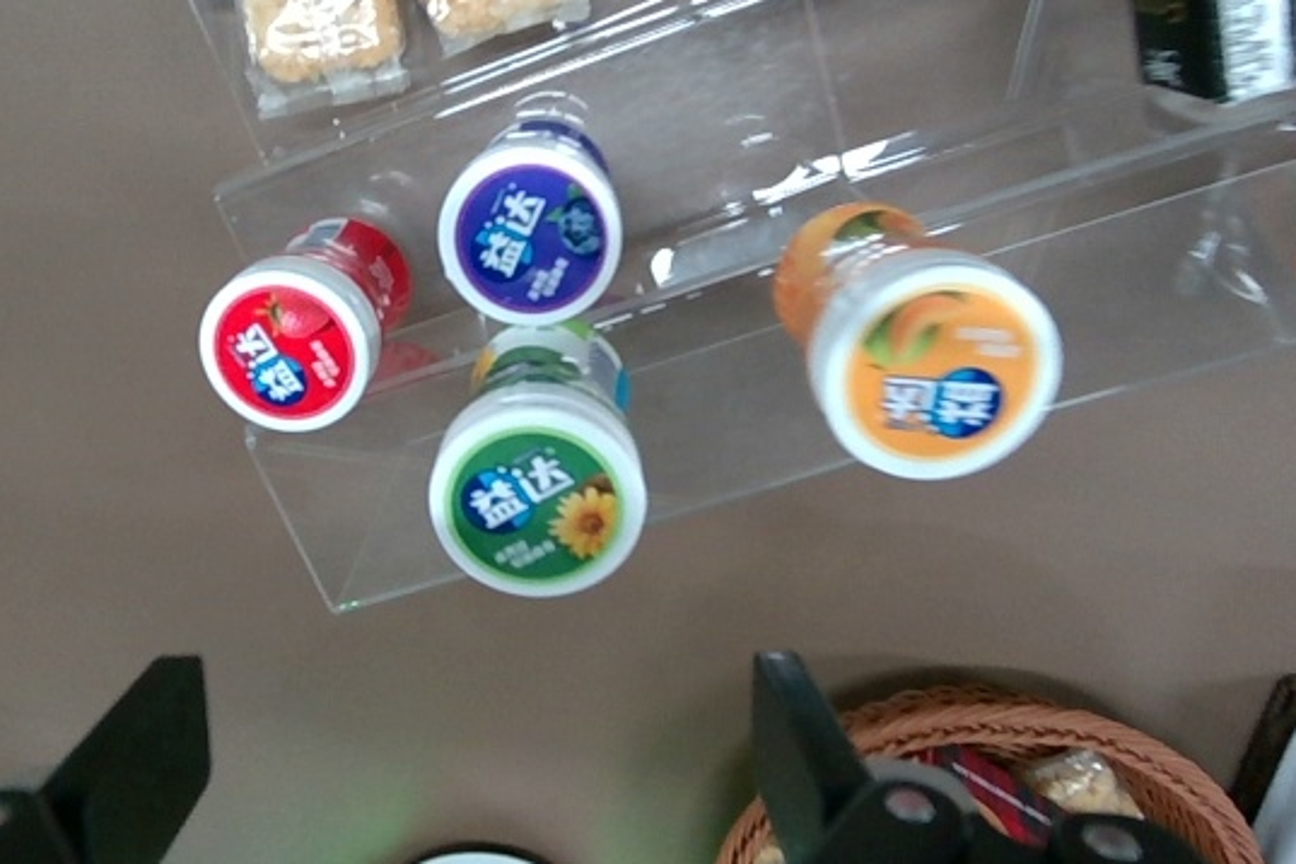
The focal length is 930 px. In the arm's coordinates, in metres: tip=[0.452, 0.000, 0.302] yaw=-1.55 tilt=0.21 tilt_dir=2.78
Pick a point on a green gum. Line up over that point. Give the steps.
Green gum: pixel (539, 479)
Going straight down, the gripper lands at: (532, 455)
Error right in the image ≈ 0.002 m
Error up in the image ≈ -0.006 m
Image right, in the arm's axes = (cos(yaw), sin(yaw)) = (cos(-1.55), sin(-1.55)) = (0.021, -1.000)
Image up, in the arm's axes = (-sin(yaw), cos(yaw)) = (1.000, 0.021)
Move = error right × image right + error up × image up = 0.002 × (0.021, -1.000) + (-0.006) × (1.000, 0.021) = (-0.006, -0.002) m
Goal = tip + move = (0.452, 0.000) + (-0.006, -0.002) = (0.446, -0.002) m
Length of the move = √((-0.006)² + (-0.002)²) = 0.006 m
Lined up already (within 0.02 m)? 0.006 < 0.02, so yes
